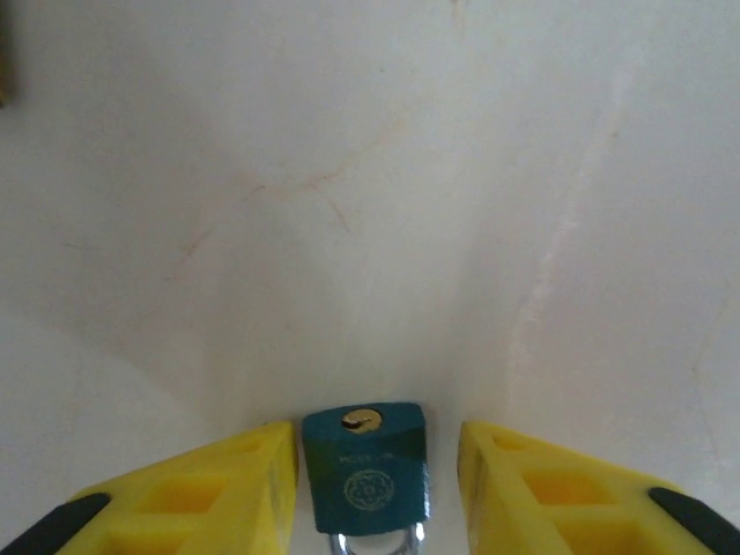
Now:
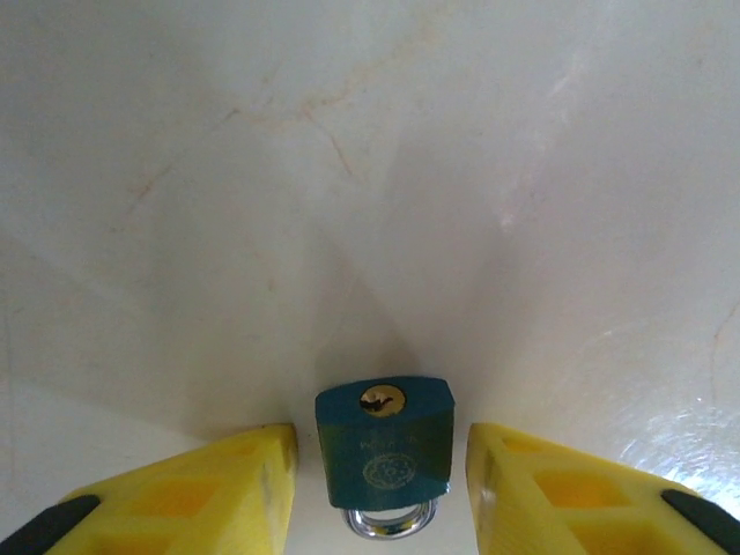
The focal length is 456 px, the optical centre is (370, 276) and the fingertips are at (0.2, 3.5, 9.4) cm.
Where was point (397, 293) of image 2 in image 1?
[390, 327]
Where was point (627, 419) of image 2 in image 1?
[610, 421]
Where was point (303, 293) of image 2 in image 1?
[313, 329]
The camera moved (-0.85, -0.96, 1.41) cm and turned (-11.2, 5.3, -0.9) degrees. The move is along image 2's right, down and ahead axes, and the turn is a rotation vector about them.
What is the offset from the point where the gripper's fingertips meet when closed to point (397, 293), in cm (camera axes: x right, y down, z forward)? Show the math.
Same point in image 1: (390, 327)
Lens distortion: small
Without the rotation = (390, 327) rotated by (11.2, -5.3, 0.9) degrees = (348, 237)
Disparity in y = 237 - 293 = -56 px
Pixels from centre = 237 - 276 = -39 px
Depth = (focal length * move down - pixels from centre * move ahead) / disparity = (456 * (-0.96) - (-39) * 1.41) / (-56) = (-437.76 - (-54.99)) / (-56) = -382.77 / (-56) = 6.8 cm
Right of the camera = (x - centre x) * depth / focal length = (397 - 370) * 6.8 / 456 = 0.4 cm
Down from the camera = (y - centre y) * depth / focal length = (293 - 276) * 6.8 / 456 = 0.3 cm
Offset = (right, down, depth) - fingertips = (0.4, 0.3, 6.8) - (0.2, 3.5, 9.4) = (0.2, -3.2, -2.6) cm
If I closed now, would that point be between the fingertips? no
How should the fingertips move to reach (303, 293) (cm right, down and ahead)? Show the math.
Same point in image 1: (313, 329)
Lens distortion: small
Without the rotation = (313, 329) rotated by (11.2, -5.3, 0.9) degrees = (270, 238)
Disparity in y = 238 - 293 = -55 px
Pixels from centre = 238 - 276 = -38 px
Depth = (focal length * move down - pixels from centre * move ahead) / disparity = (456 * (-0.96) - (-38) * 1.41) / (-55) = (-437.76 - (-53.58)) / (-55) = -384.18 / (-55) = 7.0 cm
Right of the camera = (x - centre x) * depth / focal length = (303 - 370) * 7.0 / 456 = -1.0 cm
Down from the camera = (y - centre y) * depth / focal length = (293 - 276) * 7.0 / 456 = 0.3 cm
Offset = (right, down, depth) - fingertips = (-1.0, 0.3, 7.0) - (0.2, 3.5, 9.4) = (-1.2, -3.2, -2.4) cm
If I closed now, would that point be between the fingertips? no
